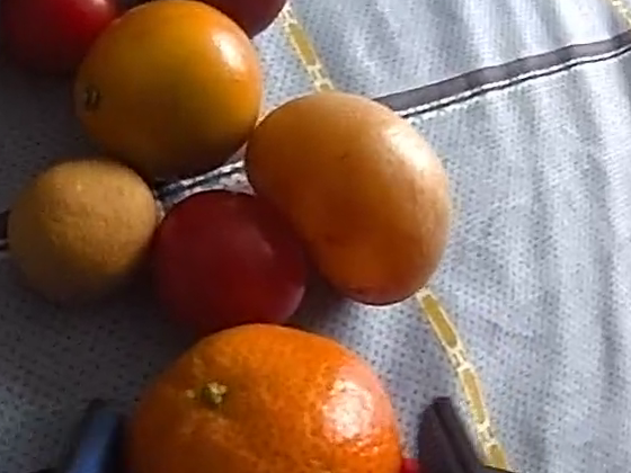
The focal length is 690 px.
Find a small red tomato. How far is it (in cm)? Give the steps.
Pixel: (231, 262)
Endpoints: (154, 269), (302, 248)
Size in pixels = √((302 − 154)² + (269 − 248)²) = 149 px
Actual size ≈ 2.8 cm
Depth = focal length × actual size ÷ size in pixels = 690 × 2.8 ÷ 149 = 13.0 cm
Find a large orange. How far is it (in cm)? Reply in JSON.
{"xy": [263, 446], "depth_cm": 9.9}
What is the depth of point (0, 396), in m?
0.126
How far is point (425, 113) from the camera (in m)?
0.189
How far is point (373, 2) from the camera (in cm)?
19.8
